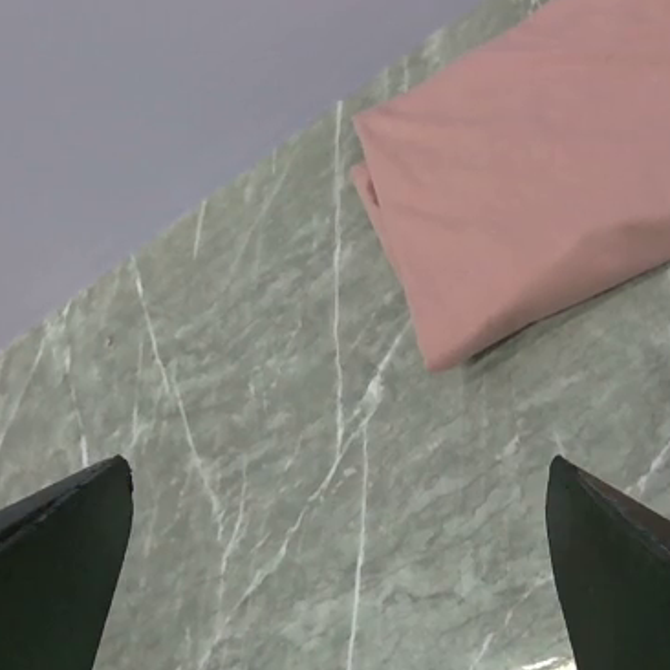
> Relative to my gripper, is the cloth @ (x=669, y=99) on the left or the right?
right
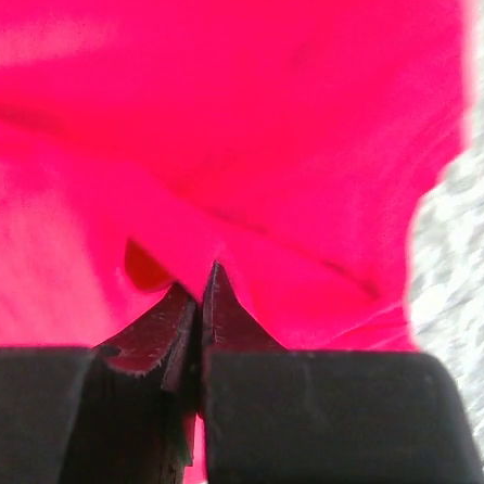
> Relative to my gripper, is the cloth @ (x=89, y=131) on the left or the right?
left
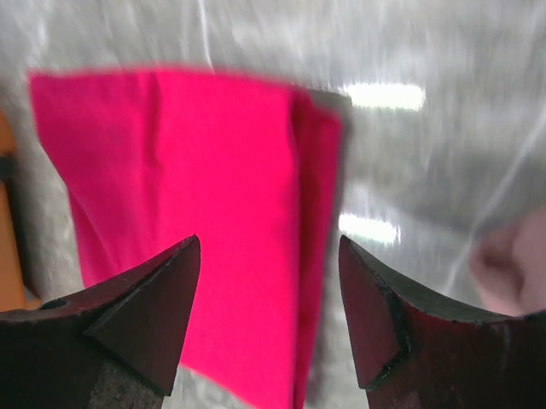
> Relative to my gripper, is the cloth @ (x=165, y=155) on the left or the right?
left
